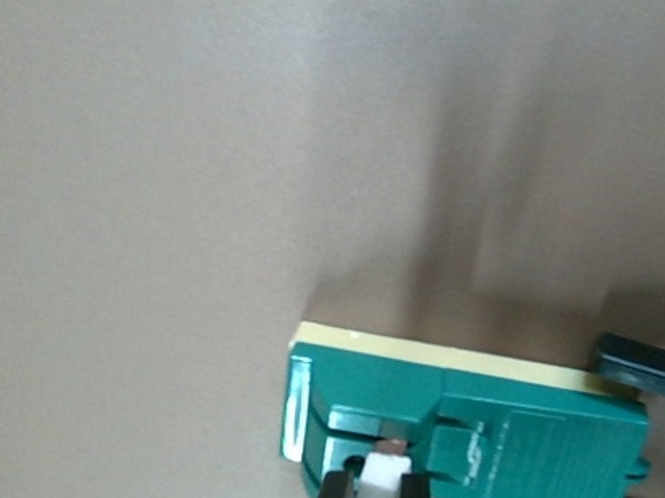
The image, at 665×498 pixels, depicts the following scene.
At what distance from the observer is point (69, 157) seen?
22.3cm

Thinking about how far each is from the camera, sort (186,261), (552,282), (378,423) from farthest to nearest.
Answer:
(186,261) → (552,282) → (378,423)

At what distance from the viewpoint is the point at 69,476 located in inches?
10.48

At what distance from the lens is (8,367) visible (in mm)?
254

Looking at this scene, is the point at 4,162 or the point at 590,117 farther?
the point at 4,162

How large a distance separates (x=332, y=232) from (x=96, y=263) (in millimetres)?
88

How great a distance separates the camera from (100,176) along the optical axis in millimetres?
223

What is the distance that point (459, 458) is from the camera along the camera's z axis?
0.649 feet

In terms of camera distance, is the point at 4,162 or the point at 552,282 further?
the point at 4,162

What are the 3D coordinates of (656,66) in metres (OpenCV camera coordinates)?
(0.098, -0.055, 0.181)

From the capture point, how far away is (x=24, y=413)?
0.853 feet

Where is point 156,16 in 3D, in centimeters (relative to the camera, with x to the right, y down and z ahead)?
(-5.5, -7.3, 20.3)

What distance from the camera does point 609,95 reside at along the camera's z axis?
0.186m

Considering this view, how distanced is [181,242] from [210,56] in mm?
64

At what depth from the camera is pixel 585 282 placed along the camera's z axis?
8.03 inches

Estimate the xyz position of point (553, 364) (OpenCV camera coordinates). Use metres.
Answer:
(0.079, 0.041, 0.215)

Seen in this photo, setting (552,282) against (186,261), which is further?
(186,261)

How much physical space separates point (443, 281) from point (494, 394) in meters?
0.043

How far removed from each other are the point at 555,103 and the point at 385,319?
0.302ft

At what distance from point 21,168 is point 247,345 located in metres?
0.099

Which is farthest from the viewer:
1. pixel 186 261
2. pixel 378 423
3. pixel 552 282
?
pixel 186 261

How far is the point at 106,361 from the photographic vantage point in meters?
0.245

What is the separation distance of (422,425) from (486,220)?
0.231 ft
